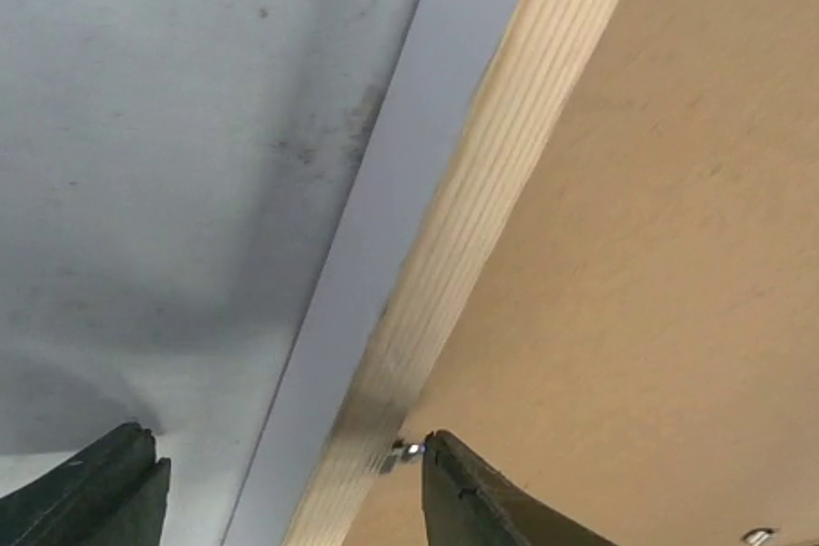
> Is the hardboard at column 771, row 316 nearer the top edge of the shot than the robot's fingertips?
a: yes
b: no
a: yes
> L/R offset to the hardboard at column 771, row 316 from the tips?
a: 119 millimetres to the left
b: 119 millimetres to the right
b: 119 millimetres to the right
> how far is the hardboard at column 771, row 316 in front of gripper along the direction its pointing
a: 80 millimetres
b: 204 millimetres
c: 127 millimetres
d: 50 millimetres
d: 50 millimetres
